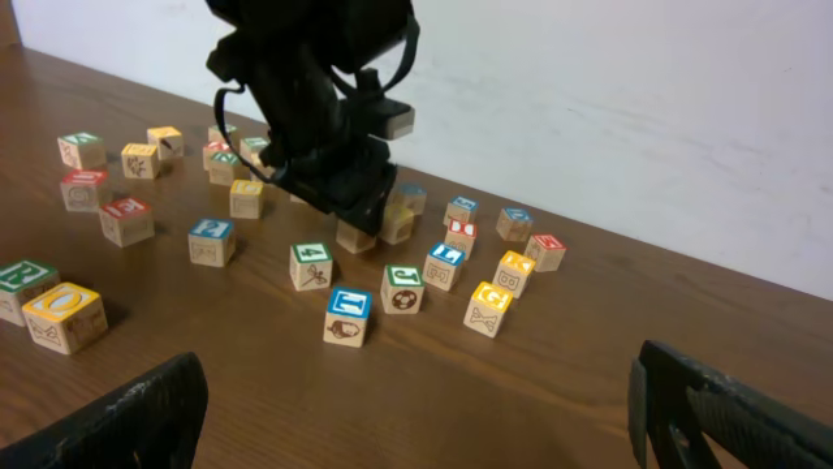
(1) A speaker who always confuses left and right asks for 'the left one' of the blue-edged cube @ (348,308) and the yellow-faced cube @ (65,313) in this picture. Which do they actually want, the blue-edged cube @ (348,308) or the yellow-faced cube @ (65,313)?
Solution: the blue-edged cube
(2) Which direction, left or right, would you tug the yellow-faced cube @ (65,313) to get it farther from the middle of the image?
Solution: left
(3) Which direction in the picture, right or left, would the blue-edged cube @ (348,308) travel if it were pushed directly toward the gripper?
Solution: right
